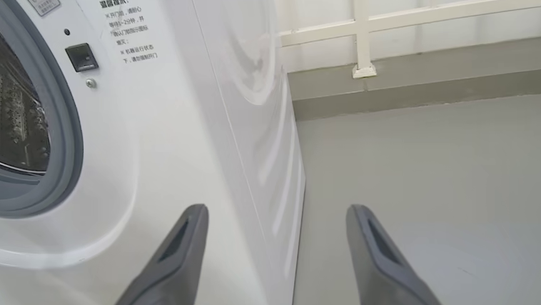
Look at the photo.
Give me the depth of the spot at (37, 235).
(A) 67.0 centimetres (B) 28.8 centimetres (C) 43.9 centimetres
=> C
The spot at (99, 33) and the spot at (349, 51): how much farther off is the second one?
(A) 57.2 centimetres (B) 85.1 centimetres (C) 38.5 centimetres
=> B
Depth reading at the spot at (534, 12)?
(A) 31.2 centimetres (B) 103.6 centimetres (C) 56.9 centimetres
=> B
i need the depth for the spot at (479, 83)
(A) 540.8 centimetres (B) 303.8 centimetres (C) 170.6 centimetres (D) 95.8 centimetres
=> D
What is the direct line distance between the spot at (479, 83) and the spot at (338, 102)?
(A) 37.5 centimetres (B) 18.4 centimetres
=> A
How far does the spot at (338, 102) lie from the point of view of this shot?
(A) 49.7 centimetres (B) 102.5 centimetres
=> B
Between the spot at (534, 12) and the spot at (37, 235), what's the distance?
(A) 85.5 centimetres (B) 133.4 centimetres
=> B
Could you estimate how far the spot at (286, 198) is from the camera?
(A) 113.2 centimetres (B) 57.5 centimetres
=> B
